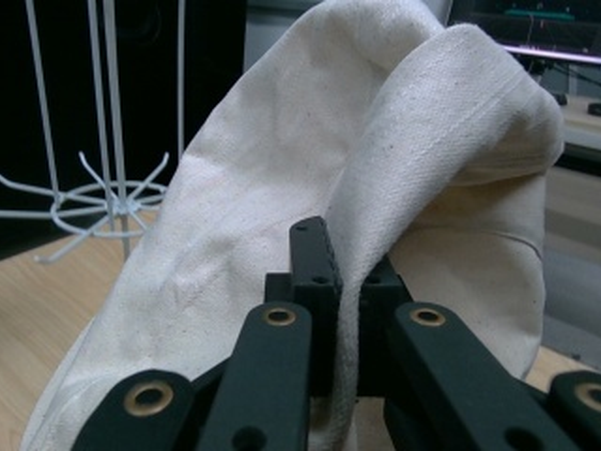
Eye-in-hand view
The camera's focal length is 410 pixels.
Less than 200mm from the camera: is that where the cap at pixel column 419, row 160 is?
yes
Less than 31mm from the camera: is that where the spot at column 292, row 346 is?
no
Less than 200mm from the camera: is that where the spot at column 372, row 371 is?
yes
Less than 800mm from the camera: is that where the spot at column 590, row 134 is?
no
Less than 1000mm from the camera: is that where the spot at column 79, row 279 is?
yes
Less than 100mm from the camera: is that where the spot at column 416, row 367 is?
yes
